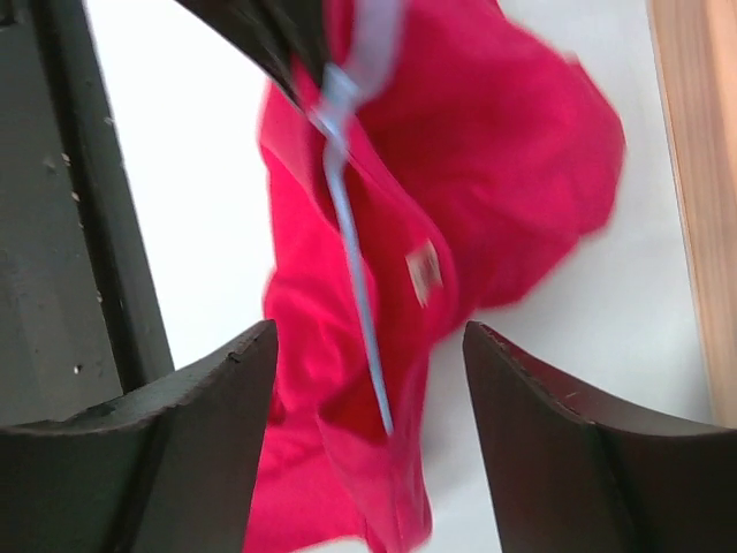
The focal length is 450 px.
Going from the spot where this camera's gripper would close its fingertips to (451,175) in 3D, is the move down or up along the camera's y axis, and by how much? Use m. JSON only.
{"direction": "up", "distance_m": 0.083}

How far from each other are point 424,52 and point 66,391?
350 mm

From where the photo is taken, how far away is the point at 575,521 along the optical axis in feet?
0.234

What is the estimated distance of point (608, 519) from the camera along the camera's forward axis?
0.206 ft

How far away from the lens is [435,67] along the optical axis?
0.874 ft

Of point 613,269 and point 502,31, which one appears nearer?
point 502,31

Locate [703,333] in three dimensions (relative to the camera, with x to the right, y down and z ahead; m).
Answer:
(0.235, 0.038, 0.318)

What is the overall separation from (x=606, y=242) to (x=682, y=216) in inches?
2.20

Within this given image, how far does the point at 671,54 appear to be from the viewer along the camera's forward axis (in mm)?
301

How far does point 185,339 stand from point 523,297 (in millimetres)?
245

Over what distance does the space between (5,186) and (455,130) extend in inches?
13.06

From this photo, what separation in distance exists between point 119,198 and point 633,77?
0.389m

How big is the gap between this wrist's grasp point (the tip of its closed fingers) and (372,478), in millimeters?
115

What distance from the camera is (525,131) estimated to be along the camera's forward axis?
268 mm

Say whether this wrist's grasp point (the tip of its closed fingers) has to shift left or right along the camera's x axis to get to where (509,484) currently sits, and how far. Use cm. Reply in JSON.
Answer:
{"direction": "right", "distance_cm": 3.2}

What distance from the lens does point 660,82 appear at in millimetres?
315

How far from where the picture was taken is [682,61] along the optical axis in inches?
11.52

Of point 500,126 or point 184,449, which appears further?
point 500,126

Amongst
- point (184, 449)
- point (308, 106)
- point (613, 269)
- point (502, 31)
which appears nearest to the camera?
point (184, 449)

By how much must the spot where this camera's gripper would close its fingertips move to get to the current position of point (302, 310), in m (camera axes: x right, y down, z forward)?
(-0.047, 0.004, 0.155)

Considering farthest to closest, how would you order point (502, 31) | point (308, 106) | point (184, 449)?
point (502, 31), point (308, 106), point (184, 449)

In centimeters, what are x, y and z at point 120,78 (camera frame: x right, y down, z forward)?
(-18.9, -14.9, 33.1)

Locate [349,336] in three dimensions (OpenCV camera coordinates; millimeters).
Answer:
(-16, 37, 296)

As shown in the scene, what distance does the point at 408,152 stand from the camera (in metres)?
0.293

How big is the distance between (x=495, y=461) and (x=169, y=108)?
33.1cm

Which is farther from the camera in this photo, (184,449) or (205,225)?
(205,225)

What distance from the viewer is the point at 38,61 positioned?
0.330m
